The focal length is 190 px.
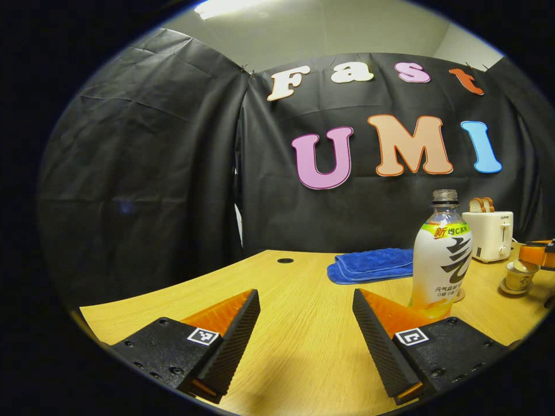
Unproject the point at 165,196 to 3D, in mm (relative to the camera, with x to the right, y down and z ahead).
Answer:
(-469, -57, 668)

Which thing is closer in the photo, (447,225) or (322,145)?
(447,225)

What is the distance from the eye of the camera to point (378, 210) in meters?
0.734

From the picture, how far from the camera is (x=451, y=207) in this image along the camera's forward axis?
0.392ft

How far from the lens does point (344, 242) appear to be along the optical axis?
2.671 feet

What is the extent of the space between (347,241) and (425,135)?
2.299 ft

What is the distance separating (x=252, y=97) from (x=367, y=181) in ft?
3.214

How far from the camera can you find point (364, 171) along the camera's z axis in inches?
29.84

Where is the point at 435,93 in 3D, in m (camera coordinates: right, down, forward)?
(0.789, -0.719, 0.514)

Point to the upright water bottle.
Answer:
(441, 257)

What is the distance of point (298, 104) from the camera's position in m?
0.930

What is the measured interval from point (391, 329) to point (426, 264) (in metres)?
0.097

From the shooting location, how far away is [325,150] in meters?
0.864

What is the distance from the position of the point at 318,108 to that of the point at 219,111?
553 mm

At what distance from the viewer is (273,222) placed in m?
0.946

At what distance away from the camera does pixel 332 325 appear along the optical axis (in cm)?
22.8

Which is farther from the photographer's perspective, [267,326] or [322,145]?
[322,145]

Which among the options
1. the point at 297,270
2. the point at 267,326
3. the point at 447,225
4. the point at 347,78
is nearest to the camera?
the point at 447,225
